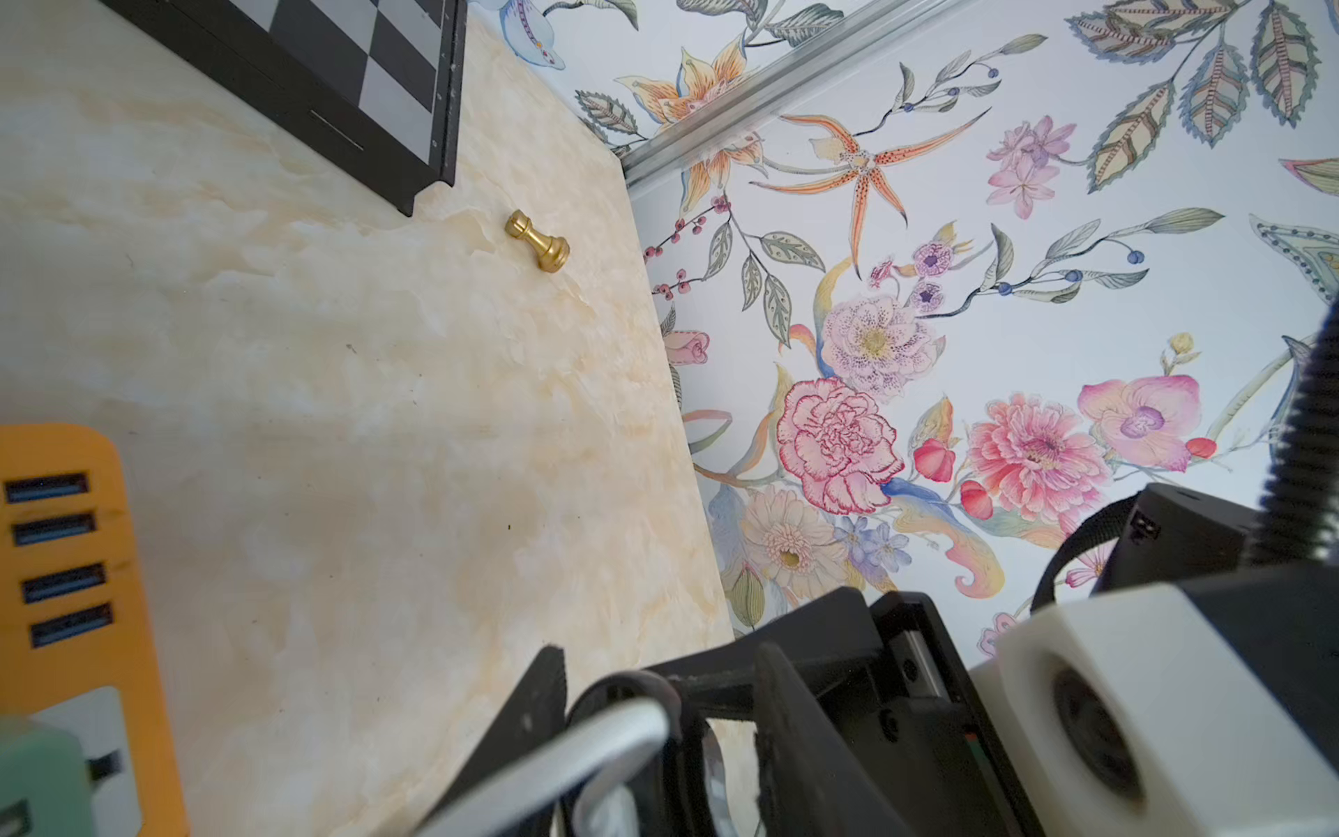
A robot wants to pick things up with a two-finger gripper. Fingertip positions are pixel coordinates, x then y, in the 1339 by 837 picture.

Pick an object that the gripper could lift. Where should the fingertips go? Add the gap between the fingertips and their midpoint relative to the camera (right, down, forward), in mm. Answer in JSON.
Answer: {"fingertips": [[524, 270], [545, 228]], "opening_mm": 62, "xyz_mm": [-101, -119, 372]}

